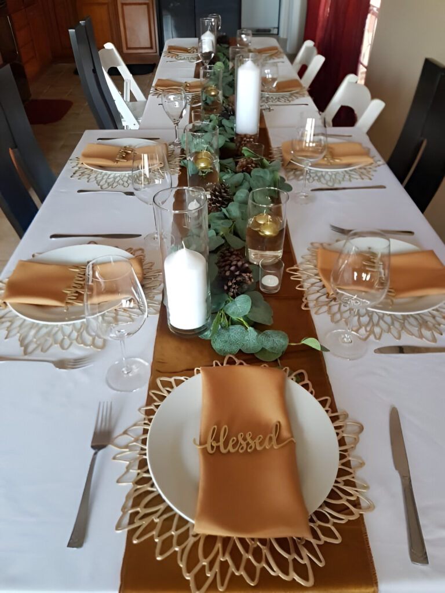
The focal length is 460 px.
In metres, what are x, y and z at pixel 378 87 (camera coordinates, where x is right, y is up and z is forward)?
(1.04, 1.41, 3.08)

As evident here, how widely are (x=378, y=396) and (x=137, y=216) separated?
70 centimetres

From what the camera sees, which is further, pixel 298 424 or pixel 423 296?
pixel 423 296

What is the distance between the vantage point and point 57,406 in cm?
66

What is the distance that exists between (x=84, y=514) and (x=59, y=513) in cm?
3

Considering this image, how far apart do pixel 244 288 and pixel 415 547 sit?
454 millimetres

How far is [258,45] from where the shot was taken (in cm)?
280

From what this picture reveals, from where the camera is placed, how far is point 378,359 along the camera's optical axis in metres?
0.74

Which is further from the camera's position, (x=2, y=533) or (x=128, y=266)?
(x=128, y=266)

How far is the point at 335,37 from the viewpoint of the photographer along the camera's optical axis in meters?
3.45

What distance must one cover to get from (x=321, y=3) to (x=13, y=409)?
13.7ft

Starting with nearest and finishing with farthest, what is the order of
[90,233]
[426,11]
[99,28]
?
[90,233] → [426,11] → [99,28]

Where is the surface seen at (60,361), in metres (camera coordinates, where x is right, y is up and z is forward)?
(-0.26, -0.10, 0.74)

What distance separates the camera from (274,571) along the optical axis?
0.48 metres

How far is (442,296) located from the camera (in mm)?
841

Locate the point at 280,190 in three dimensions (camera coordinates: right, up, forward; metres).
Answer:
(0.12, 0.21, 0.92)

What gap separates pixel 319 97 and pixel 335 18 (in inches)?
22.3

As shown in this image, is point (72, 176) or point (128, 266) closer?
point (128, 266)

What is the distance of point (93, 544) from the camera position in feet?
1.69

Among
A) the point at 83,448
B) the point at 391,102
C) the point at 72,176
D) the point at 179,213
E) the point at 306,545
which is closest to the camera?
the point at 306,545

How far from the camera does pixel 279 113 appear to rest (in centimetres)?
181

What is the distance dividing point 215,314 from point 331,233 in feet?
1.37

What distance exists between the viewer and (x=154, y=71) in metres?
5.16
